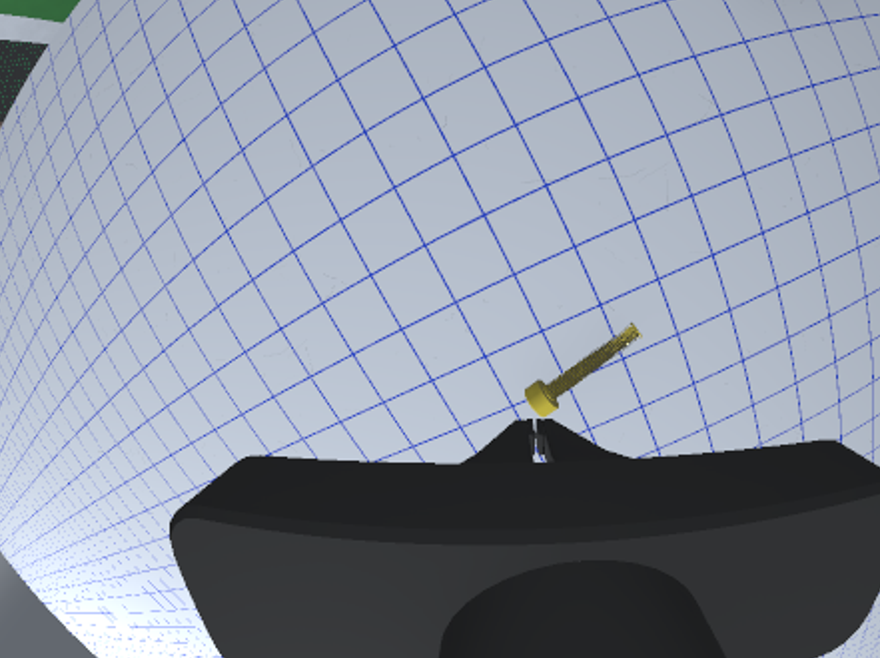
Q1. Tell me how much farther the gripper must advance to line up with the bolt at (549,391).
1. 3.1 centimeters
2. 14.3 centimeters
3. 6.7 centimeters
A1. 1

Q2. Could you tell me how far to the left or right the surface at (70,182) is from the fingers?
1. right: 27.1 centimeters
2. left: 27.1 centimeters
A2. 2

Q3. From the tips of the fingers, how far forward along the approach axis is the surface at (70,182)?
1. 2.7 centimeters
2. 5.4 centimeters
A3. 1

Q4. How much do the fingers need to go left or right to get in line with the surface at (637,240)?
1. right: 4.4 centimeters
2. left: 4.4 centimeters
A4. 1

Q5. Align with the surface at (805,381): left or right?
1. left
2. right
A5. 2

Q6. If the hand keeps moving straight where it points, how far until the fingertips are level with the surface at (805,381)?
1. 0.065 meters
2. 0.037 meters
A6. 2

